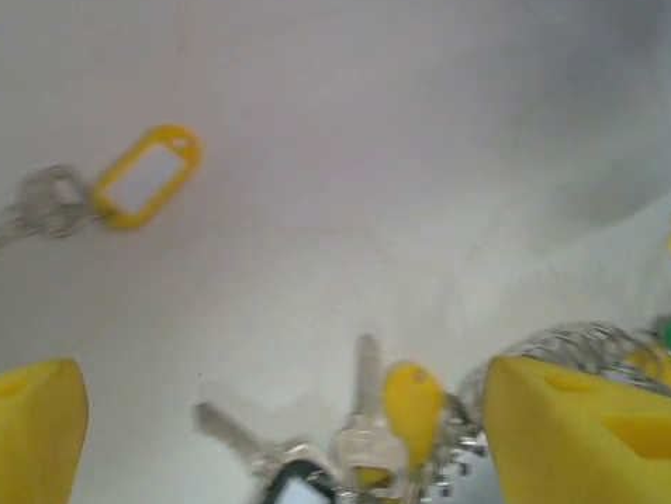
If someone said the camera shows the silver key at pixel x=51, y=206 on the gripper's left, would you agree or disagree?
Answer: agree
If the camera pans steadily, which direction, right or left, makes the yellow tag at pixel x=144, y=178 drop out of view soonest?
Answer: right
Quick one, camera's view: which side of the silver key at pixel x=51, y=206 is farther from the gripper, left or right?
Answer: left
